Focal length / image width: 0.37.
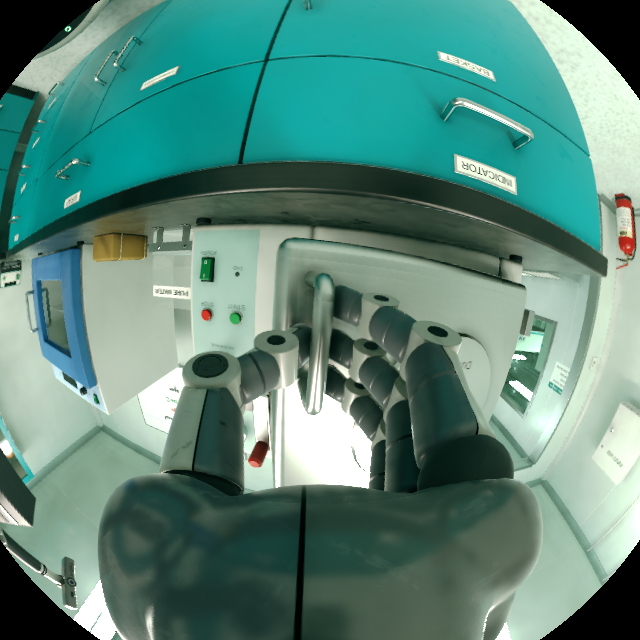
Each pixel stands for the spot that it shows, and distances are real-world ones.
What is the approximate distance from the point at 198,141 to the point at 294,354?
0.25m

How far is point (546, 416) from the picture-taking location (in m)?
1.34

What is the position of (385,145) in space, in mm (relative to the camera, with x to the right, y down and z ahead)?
(61, -163, 170)

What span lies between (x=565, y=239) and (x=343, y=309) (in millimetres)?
294

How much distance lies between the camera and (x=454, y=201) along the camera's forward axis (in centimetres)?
16.9

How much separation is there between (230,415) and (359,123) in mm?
251

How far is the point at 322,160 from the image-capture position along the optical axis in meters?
0.18

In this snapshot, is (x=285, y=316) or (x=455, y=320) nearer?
(x=285, y=316)

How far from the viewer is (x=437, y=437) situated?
0.155 feet

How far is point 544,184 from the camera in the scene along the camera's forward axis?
0.15 metres

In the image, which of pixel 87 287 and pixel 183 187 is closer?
pixel 183 187

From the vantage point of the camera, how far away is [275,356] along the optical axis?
0.12 meters

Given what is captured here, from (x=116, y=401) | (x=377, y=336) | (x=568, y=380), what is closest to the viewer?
(x=377, y=336)

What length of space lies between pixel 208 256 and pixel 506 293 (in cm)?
41.6

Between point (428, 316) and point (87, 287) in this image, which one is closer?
point (428, 316)

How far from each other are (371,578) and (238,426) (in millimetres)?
78

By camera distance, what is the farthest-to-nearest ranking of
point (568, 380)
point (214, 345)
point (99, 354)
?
point (568, 380) → point (99, 354) → point (214, 345)

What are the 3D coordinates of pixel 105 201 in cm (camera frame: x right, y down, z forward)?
(-29.9, -16.5, 19.7)

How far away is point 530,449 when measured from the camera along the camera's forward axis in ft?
4.62

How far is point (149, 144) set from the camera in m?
0.18

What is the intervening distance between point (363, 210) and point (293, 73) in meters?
0.19

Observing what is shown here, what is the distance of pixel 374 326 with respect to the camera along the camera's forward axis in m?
0.11

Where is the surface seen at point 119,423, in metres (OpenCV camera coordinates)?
(-1.692, 0.873, 1.321)
